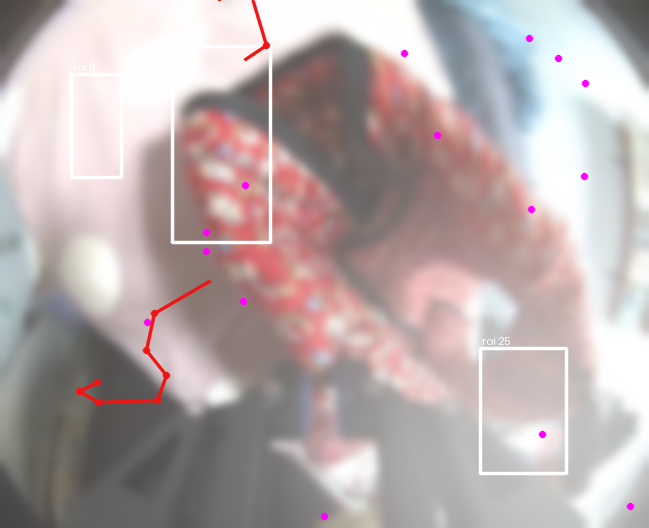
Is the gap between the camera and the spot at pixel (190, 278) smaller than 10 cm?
No.
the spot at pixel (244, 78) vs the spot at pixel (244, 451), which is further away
The spot at pixel (244, 78) is farther.
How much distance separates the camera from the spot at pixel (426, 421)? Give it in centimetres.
Depth: 6.2 cm.
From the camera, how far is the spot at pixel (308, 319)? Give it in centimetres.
Estimated at 8.8 cm.
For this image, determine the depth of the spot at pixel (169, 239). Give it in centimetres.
I'd say 18.7 cm.
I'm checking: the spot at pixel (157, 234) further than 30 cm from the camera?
No.
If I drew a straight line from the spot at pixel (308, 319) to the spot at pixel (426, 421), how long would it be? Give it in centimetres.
roughly 5.3 cm
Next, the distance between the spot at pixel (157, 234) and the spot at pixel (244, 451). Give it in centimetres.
About 19.8 cm, straight-line.
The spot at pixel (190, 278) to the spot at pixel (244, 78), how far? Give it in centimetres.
Approximately 20.8 cm.
